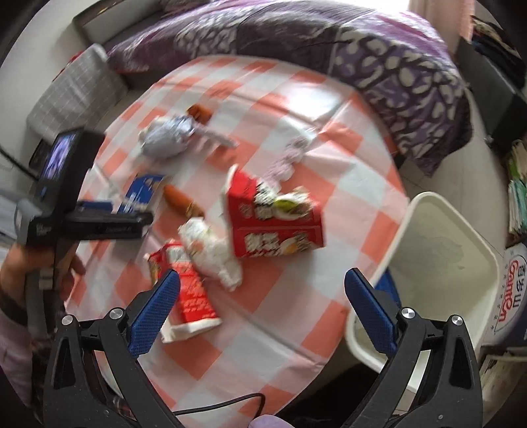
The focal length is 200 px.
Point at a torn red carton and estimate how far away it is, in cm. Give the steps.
Location: (269, 223)
Endpoints: (224, 213), (320, 205)
Size in pixels = sqrt((320 - 224)^2 + (213 - 205)^2) = 96 px
Actual size: about 8.2 cm
Distance = focal length * actual size / size in pixels = 200 * 8.2 / 96 = 17.1 cm
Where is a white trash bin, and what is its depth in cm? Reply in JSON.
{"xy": [430, 243], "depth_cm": 25.1}
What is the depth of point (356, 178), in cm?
22.6
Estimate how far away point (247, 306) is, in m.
0.190
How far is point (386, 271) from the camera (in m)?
0.366
